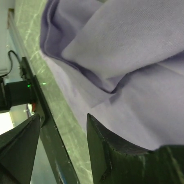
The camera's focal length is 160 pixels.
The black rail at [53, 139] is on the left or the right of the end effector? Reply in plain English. To center on the black rail at [53, 139], the arm must translate left.
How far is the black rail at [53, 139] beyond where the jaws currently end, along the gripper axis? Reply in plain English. Along the tool axis, the black rail at [53, 139] sits beyond the tool tip by 84 millimeters.
